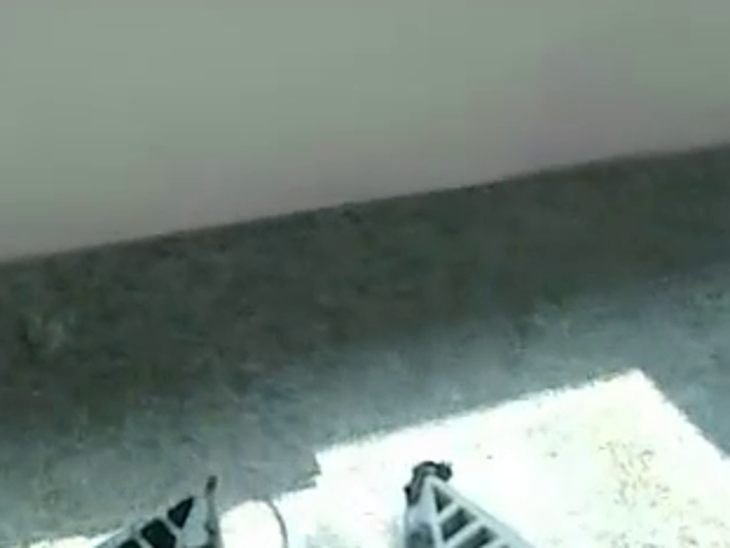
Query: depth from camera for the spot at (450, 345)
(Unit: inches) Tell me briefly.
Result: Seen from the camera, the spot at (450, 345) lies at a depth of 20.4 inches.
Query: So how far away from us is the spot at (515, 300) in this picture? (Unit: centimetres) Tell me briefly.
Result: The depth of the spot at (515, 300) is 55.1 centimetres.
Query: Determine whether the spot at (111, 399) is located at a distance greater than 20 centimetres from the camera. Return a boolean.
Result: True
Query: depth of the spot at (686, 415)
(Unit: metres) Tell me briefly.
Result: The depth of the spot at (686, 415) is 0.521 metres.
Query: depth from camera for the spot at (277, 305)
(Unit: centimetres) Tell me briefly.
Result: From the viewpoint of this photo, the spot at (277, 305) is 51.3 centimetres away.
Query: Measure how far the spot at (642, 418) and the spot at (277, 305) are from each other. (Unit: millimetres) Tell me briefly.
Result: The spot at (642, 418) and the spot at (277, 305) sit about 183 millimetres from each other.
